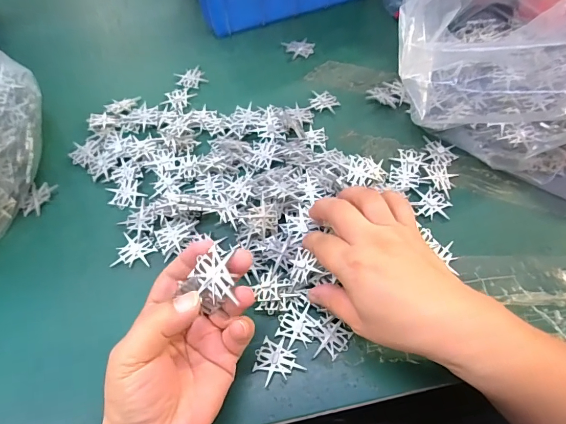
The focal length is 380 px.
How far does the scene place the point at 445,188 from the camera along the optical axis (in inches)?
14.24

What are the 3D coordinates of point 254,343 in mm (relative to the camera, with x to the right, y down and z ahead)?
(-23, 104, 298)

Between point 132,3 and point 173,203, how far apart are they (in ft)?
1.241

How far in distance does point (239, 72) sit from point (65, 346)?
33.9cm

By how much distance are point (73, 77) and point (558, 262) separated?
21.44 inches

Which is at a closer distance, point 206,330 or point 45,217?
point 206,330

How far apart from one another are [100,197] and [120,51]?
224mm

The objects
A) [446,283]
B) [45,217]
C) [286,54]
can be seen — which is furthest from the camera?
[286,54]

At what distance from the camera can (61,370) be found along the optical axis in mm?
303

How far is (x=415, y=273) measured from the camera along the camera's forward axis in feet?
0.781

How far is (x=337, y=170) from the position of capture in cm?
36.0

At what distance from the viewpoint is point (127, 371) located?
8.06 inches

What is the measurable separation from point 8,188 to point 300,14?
1.302 ft

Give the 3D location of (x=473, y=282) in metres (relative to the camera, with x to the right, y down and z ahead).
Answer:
(0.162, 0.060, 0.316)

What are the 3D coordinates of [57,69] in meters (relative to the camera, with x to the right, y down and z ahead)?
(-0.271, -0.171, 0.466)

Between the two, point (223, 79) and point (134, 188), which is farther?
point (223, 79)

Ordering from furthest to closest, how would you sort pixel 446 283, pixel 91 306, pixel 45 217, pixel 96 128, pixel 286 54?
1. pixel 286 54
2. pixel 96 128
3. pixel 45 217
4. pixel 91 306
5. pixel 446 283

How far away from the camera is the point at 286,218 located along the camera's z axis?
33.5 cm

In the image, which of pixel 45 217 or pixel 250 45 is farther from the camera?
pixel 250 45

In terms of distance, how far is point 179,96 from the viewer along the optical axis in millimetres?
440

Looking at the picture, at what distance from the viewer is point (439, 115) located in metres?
0.381

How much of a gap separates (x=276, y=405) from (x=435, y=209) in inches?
8.67

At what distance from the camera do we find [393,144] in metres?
0.394
